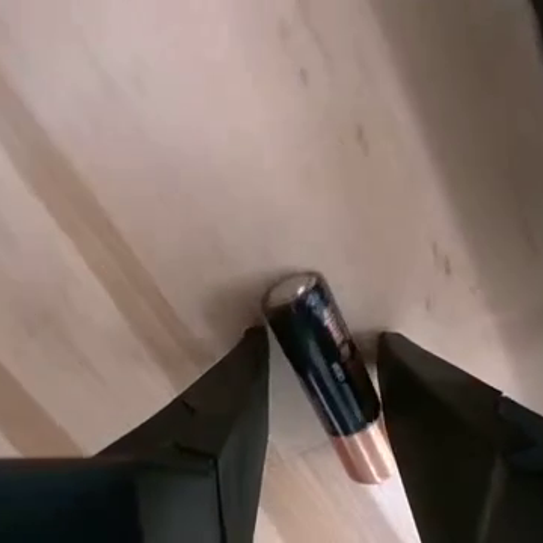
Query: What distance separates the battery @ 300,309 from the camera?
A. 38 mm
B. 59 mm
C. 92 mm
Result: C. 92 mm
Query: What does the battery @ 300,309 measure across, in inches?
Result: 0.5 in
